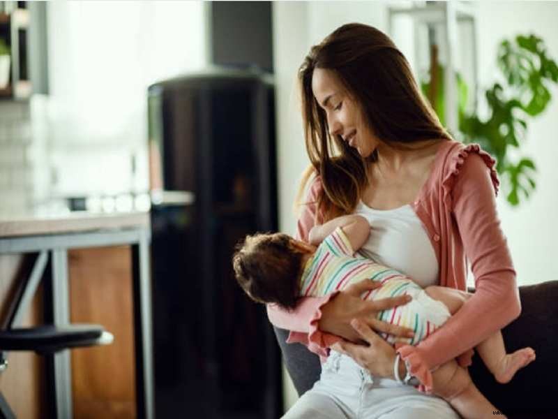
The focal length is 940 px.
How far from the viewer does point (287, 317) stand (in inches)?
77.5

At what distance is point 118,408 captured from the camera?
4363mm

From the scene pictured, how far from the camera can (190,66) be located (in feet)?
20.7

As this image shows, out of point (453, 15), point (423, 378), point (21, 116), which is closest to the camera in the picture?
point (423, 378)

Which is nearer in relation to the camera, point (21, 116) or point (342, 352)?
point (342, 352)

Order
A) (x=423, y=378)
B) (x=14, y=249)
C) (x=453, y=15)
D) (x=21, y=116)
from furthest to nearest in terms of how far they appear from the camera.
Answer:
(x=21, y=116) > (x=453, y=15) > (x=14, y=249) > (x=423, y=378)

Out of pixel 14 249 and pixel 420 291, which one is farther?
pixel 14 249

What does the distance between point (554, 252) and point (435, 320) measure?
401cm

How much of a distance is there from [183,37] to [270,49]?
245 cm

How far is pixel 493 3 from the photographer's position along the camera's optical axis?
5.77 meters

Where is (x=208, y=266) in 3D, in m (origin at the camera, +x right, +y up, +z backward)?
(-0.29, -0.24, -3.89)

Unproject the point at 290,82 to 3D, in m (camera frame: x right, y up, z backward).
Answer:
(0.05, 0.53, -3.91)

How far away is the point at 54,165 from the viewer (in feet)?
21.4

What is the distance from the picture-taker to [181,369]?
13.1 feet

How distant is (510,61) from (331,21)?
165 cm

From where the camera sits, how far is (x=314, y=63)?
2021mm

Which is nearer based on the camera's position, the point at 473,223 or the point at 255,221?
the point at 473,223

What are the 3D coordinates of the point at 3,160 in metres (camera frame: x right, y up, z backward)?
(-1.87, 0.33, -6.36)

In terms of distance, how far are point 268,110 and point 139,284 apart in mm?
933

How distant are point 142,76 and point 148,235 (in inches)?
103

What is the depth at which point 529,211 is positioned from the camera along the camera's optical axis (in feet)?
18.6

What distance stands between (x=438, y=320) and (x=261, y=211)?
2160 millimetres

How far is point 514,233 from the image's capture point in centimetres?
573
